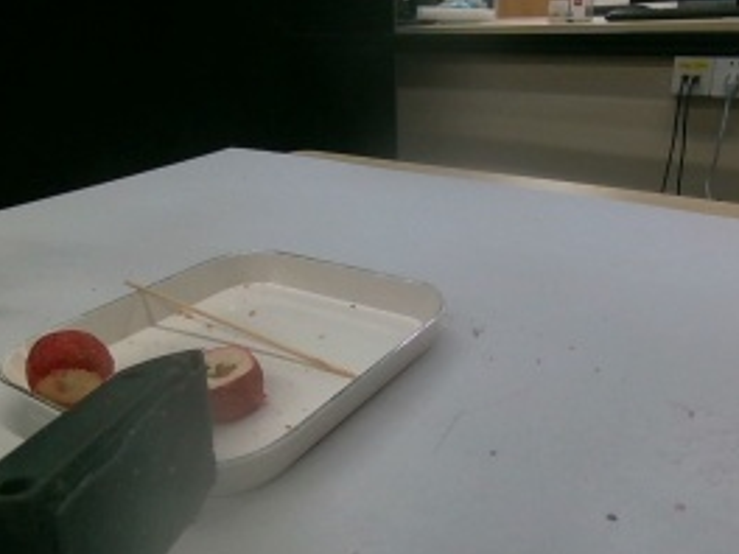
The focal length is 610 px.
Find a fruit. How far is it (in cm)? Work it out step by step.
Location: (68, 359)
Opposite edges: (38, 392), (93, 337)
Apparent span = √((93 − 38)² + (392 − 337)²) = 78 px
True span ≈ 2.8 cm
Depth = focal length × true span / apparent span = 610 × 2.8 / 78 = 21.9 cm
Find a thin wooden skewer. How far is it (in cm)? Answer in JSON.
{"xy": [177, 303], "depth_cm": 31.7}
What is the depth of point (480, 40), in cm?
153.7
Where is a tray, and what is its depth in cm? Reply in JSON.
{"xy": [345, 311], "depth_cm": 30.9}
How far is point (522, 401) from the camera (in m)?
0.240
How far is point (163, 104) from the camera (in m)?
1.051
